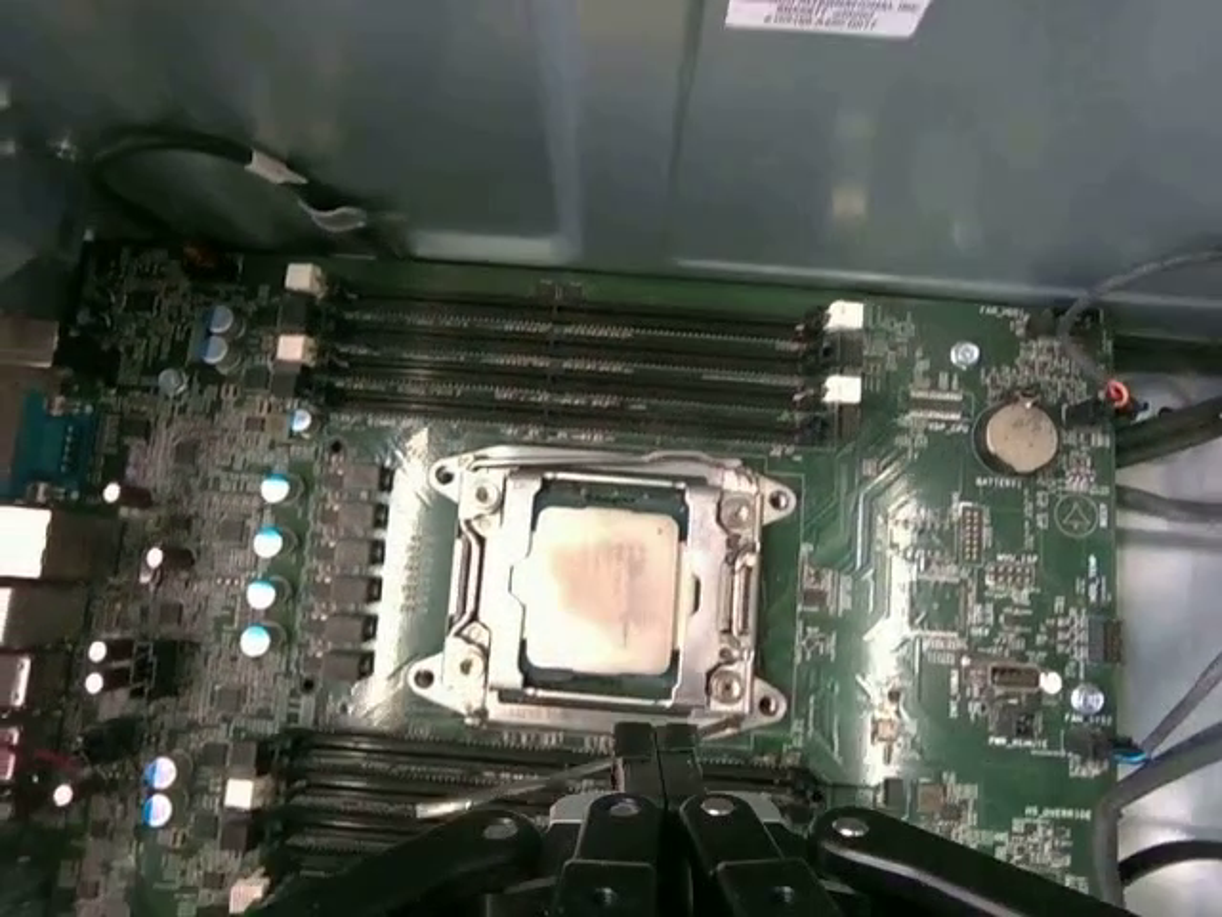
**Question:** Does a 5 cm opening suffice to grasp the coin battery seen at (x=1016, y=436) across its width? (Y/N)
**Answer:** Y

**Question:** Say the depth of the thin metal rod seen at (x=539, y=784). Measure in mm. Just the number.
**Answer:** 197

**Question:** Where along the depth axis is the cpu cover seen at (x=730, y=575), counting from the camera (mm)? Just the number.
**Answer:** 204

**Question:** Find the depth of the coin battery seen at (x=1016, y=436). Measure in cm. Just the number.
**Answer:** 20.9

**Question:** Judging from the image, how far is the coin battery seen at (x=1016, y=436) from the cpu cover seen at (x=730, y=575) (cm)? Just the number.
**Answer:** 8.9

